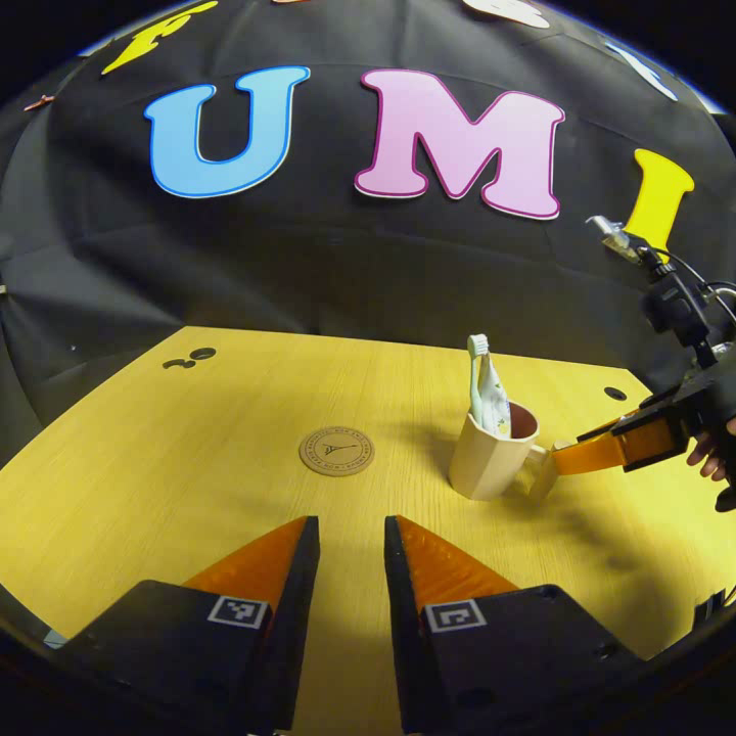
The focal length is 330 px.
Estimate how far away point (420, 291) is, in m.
0.583
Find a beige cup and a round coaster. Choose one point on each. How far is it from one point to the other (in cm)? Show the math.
Beige cup: at (489, 458), depth ≈ 27.8 cm
Round coaster: at (334, 448), depth ≈ 38.0 cm
Difference in the image plane ≈ 14.9 cm
Depth difference = 38.0 - 27.8 = 10.2 cm
Distance = √(difference in the image plane² + depth difference²) = √(14.9² + 10.2²) = 18.1 cm
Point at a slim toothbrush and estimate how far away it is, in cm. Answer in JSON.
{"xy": [479, 354], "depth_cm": 28.6}
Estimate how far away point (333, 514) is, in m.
0.294
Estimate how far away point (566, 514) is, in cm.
27.5
